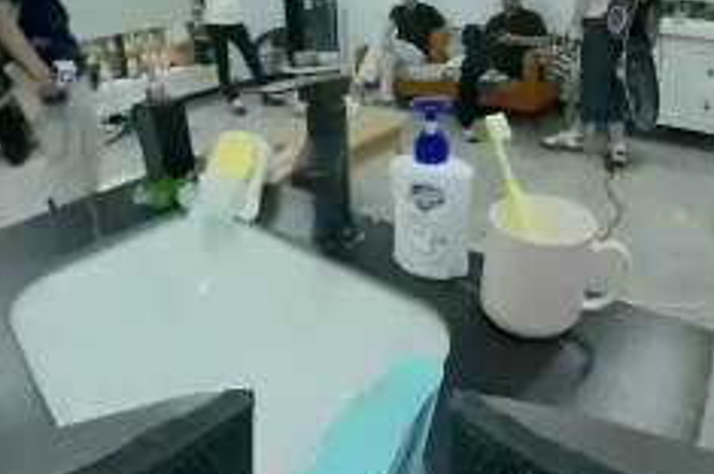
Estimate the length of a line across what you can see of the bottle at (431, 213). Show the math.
Real span: about 16.1 cm
Opposite edges: (431, 98), (431, 278)
Span in pixels = 278 - 98 = 180 px
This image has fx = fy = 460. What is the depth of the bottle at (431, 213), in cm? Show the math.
Depth = focal length * real span / span in pixels = 460 * 16.1 / 180 = 41.1 cm
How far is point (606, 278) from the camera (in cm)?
31.6
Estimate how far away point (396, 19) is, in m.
3.769
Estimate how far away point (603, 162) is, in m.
2.426
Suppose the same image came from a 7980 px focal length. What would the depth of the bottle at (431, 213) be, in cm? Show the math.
Depth = focal length * real span / span in pixels = 7980 * 16.1 / 180 = 713.8 cm
